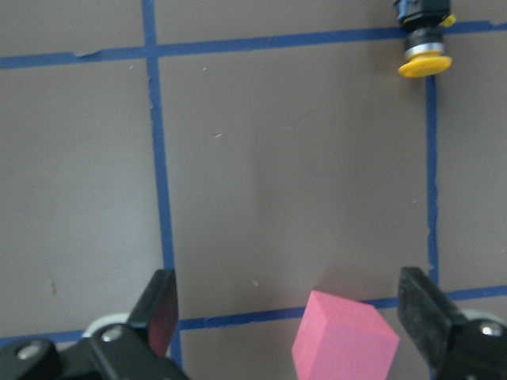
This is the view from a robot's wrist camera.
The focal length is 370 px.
- Exercise: find the lateral displacement from the fingertips to the pink cube. Measure in cm.
- Right 5 cm
- how far ahead along the gripper direction is the pink cube
Measure in cm.
- 10 cm
